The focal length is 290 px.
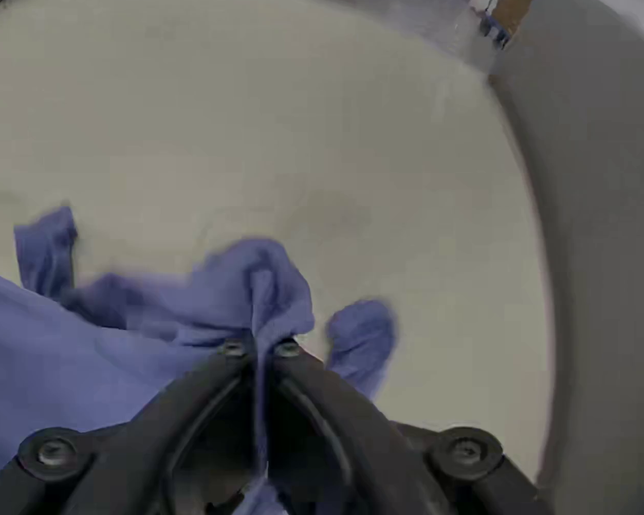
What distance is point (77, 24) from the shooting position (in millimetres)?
394

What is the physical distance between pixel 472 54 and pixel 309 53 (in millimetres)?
3351

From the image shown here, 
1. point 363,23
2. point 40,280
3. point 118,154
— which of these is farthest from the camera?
point 363,23

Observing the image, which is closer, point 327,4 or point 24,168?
point 24,168

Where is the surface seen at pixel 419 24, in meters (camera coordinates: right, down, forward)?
(1.261, -2.472, 2.477)

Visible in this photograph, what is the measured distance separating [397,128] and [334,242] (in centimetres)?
30.6

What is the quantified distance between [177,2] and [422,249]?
892 mm

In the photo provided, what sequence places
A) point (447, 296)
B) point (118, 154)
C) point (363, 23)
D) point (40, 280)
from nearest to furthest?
point (40, 280), point (118, 154), point (447, 296), point (363, 23)

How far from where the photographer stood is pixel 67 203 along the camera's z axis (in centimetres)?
28.1

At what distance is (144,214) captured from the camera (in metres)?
0.319

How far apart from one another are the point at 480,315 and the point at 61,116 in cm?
77.8

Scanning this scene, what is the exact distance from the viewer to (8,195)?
0.797ft

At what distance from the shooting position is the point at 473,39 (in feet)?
10.017

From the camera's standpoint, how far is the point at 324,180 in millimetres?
432

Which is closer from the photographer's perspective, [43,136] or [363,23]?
[43,136]

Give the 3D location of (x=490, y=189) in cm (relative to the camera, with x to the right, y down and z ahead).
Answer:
(37.8, -13.1, 57.8)

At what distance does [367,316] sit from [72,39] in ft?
2.849

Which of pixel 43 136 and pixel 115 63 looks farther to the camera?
pixel 115 63

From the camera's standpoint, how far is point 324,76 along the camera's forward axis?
543mm

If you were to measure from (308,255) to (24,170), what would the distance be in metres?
0.452

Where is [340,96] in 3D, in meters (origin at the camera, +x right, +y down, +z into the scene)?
(0.049, -0.317, 0.528)

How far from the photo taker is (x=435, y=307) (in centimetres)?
41.7

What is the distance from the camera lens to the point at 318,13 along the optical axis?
2.274ft
